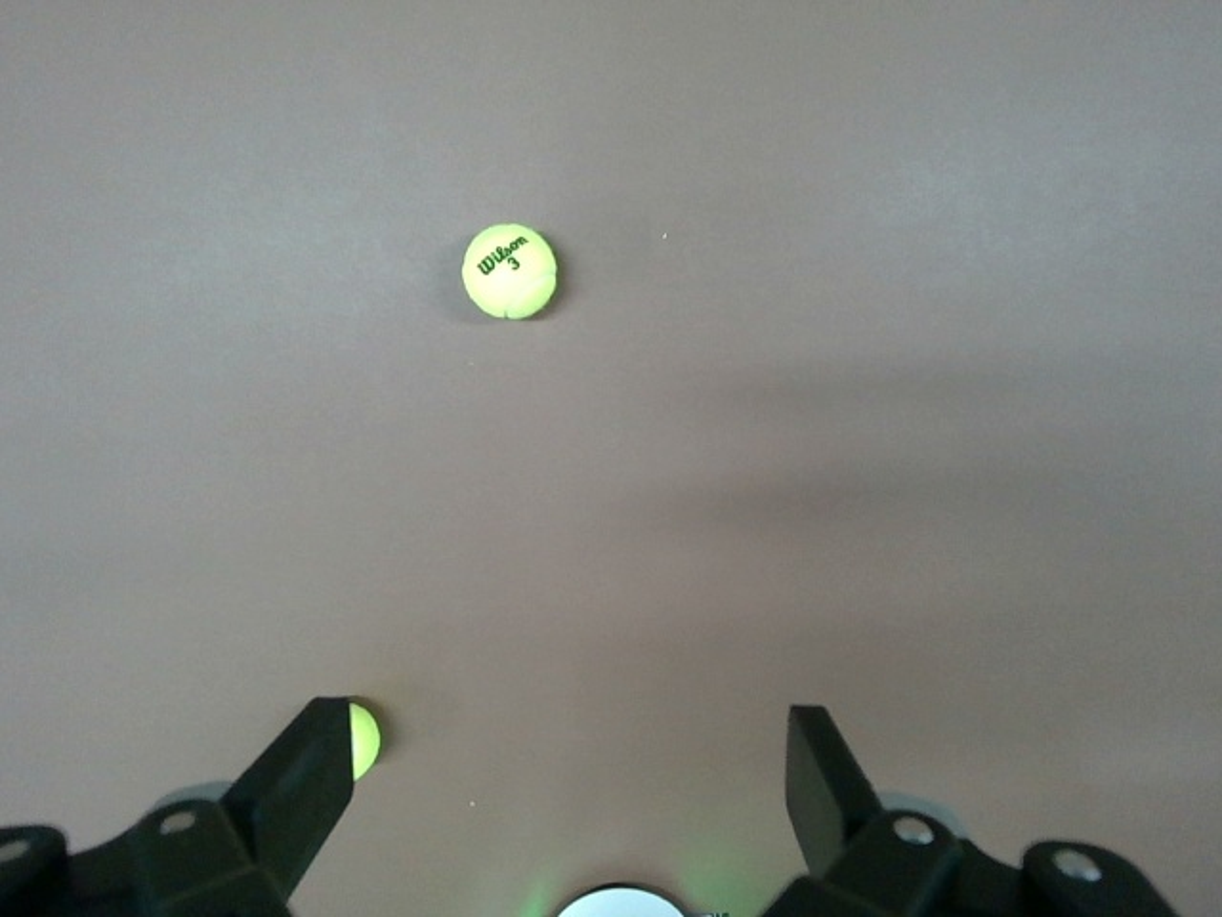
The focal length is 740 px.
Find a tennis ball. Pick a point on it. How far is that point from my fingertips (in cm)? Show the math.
Where the fingertips would meet: pixel (570, 746), depth ≈ 16.4 cm
Tennis ball: pixel (510, 262), depth ≈ 52.2 cm
Ahead = object depth - fingertip depth = 52.2 - 16.4 = 35.8 cm
Right of the fingertips ≈ -6.5 cm
Down from the fingertips ≈ -20.6 cm
Distance = √(ahead² + right² + down²) = √(35.8² + (-6.5)² + (-20.6)²) = 41.8 cm
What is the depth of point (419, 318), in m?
0.587
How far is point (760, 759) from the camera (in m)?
0.683
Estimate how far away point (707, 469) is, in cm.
62.3
